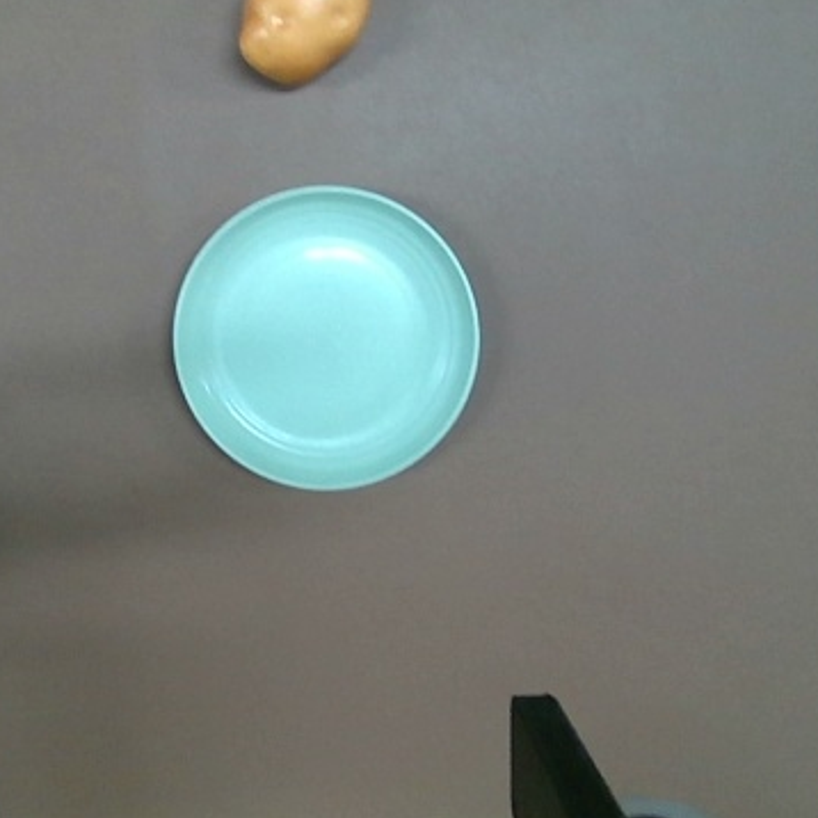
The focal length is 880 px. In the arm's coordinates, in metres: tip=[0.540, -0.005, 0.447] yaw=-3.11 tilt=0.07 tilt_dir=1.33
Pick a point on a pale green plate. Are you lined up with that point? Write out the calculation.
Pale green plate: pixel (327, 337)
Going straight down, the gripper lands at: (315, 334)
Gap right in the image ≈ 0.008 m
Gap up in the image ≈ -0.002 m
Image right, in the arm's axes = (cos(yaw), sin(yaw)) = (cos(-3.11), sin(-3.11)) = (-1.000, -0.032)
Image up, in the arm's axes = (-sin(yaw), cos(yaw)) = (0.032, -1.000)
Move = gap right * image right + gap up * image up = 0.008 * (-1.000, -0.032) + (-0.002) * (0.032, -1.000) = (-0.008, 0.002) m
Target = tip + move = (0.540, -0.005) + (-0.008, 0.002) = (0.532, -0.003) m
Length of the move = sqrt((-0.008)^2 + 0.002^2) = 0.008 m
Lined up (within 0.02 m)? 0.008 < 0.02, so yes
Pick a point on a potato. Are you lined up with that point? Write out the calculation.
Potato: pixel (307, 7)
Going straight down, the gripper lands at: (315, 334)
Gap right in the image ≈ 0.000 m
Gap up in the image ≈ 0.197 m
Image right, in the arm's axes = (cos(yaw), sin(yaw)) = (cos(-3.11), sin(-3.11)) = (-1.000, -0.032)
Image up, in the arm's axes = (-sin(yaw), cos(yaw)) = (0.032, -1.000)
Move = gap right * image right + gap up * image up = 0.000 * (-1.000, -0.032) + 0.197 * (0.032, -1.000) = (0.006, -0.197) m
Target = tip + move = (0.540, -0.005) + (0.006, -0.197) = (0.546, -0.202) m
Length of the move = sqrt(0.006^2 + (-0.197)^2) = 0.197 m
Lined up (within 0.02 m)? 0.197 >= 0.02, so no
